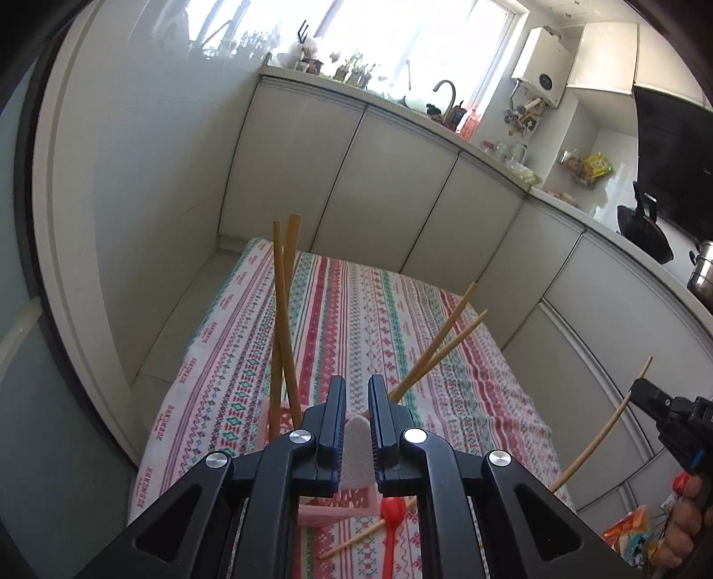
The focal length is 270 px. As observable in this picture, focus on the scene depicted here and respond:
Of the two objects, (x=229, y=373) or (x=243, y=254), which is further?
(x=243, y=254)

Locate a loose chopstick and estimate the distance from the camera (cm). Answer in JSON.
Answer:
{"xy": [357, 537], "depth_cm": 19.1}

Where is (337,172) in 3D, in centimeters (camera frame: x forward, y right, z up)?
(91.2, -7.8, 51.5)

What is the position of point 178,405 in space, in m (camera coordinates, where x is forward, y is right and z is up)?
(0.223, -0.182, -0.094)

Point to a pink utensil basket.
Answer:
[339,506]

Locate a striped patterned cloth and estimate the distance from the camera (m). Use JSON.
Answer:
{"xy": [370, 330], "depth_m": 0.469}

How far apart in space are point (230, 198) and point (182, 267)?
37.2cm

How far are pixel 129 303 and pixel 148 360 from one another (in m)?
0.193

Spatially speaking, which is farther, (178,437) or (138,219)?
(138,219)

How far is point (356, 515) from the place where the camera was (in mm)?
131

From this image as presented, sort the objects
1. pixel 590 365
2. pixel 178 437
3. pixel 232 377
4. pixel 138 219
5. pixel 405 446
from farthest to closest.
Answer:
pixel 590 365 > pixel 138 219 > pixel 232 377 > pixel 178 437 > pixel 405 446

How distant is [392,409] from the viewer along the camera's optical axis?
0.098m

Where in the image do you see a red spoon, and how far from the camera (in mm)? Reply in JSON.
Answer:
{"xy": [392, 517], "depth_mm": 213}

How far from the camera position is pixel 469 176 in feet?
3.126

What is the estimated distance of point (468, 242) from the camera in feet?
3.747

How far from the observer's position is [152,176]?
37.1 centimetres

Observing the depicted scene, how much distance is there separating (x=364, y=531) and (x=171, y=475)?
183 millimetres

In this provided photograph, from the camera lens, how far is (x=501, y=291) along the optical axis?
43.55 inches

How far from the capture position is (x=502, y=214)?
106.3 cm

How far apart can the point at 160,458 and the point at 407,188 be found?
107.3 cm

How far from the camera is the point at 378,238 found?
3.583 ft

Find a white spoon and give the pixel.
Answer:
(357,450)
